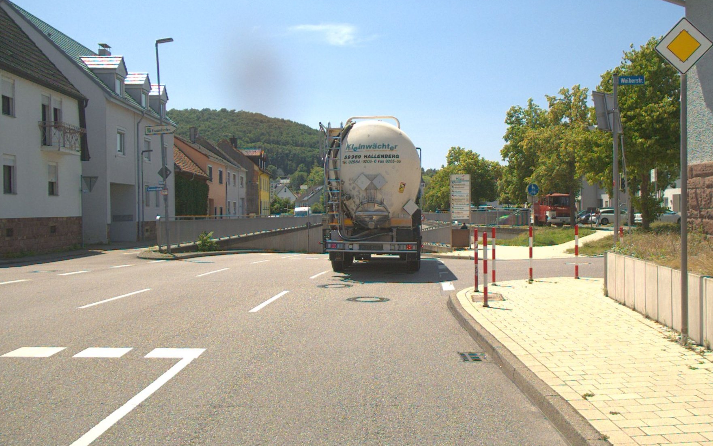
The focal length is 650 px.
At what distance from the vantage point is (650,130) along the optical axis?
2644 centimetres

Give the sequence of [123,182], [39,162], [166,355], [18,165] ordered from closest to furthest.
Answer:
[166,355]
[18,165]
[39,162]
[123,182]

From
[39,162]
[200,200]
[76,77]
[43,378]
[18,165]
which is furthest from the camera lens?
[200,200]

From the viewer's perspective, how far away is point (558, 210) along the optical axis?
4551 cm

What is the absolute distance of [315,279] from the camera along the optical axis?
52.4ft

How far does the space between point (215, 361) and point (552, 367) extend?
3399 millimetres

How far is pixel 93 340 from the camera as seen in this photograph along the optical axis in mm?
8003

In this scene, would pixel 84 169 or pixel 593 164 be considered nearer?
pixel 593 164

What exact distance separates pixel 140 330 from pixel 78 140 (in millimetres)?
26038

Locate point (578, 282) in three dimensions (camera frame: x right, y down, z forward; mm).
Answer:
(4339, 1104, 12666)

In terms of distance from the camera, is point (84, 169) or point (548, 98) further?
point (548, 98)

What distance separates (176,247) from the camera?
2930 cm

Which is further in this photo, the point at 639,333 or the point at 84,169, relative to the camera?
the point at 84,169

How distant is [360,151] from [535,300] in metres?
6.93

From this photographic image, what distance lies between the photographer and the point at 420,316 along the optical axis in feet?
32.8

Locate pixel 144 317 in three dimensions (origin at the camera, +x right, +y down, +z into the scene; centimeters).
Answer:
(-312, 134, 980)

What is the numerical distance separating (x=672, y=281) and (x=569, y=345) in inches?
65.4

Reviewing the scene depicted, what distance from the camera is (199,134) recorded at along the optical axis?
66.6 meters

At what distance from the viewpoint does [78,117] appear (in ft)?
105

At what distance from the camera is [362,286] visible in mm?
14487

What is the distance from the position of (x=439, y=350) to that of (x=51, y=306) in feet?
23.1

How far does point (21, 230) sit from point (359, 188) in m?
17.0

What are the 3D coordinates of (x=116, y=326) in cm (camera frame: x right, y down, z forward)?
(-331, 136, 916)
